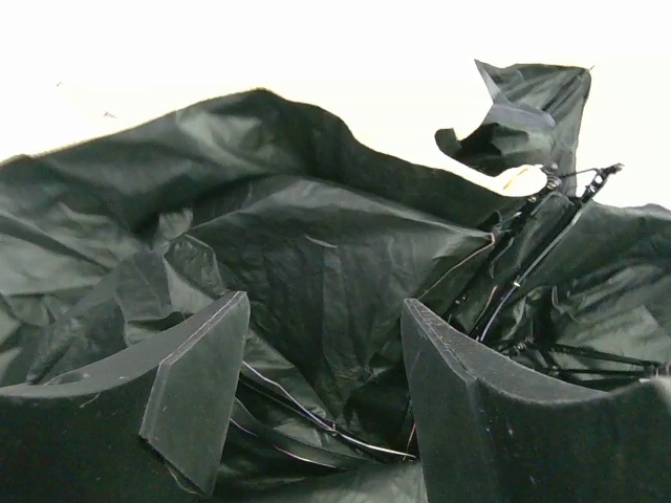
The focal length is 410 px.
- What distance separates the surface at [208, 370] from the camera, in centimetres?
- That's 9.6cm.
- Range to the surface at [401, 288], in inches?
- Its depth is about 7.4in.
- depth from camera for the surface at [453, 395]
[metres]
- Estimated at 0.070m.
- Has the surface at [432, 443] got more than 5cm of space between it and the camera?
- Yes
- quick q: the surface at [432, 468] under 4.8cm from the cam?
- No
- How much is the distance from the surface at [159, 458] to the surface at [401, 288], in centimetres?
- Best guess: 13.2cm.
